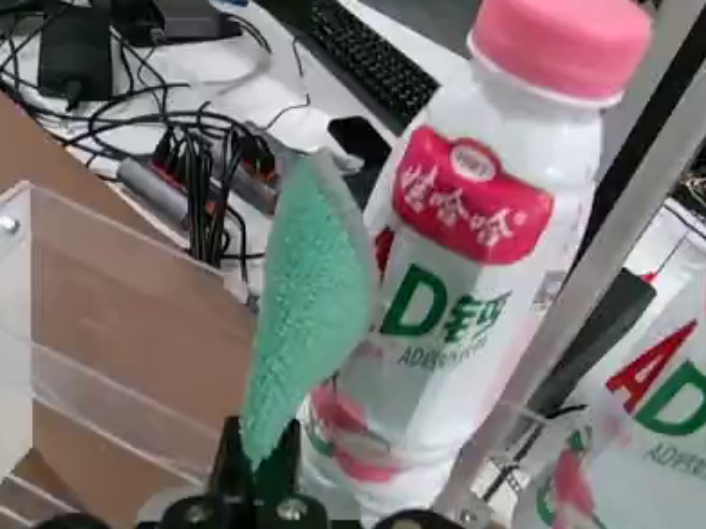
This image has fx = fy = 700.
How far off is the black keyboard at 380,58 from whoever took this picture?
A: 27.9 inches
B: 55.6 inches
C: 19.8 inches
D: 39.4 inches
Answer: D
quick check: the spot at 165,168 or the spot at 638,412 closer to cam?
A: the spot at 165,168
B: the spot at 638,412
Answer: B
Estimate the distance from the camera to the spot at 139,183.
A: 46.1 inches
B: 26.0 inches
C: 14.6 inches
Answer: B
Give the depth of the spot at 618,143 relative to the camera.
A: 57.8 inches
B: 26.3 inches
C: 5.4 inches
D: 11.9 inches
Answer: D
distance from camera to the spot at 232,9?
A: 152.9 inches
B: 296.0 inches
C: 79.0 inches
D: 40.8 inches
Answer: D
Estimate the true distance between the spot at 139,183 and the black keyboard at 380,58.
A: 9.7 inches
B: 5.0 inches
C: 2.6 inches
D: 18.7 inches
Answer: D
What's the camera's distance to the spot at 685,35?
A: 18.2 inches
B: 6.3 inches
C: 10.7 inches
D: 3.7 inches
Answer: C
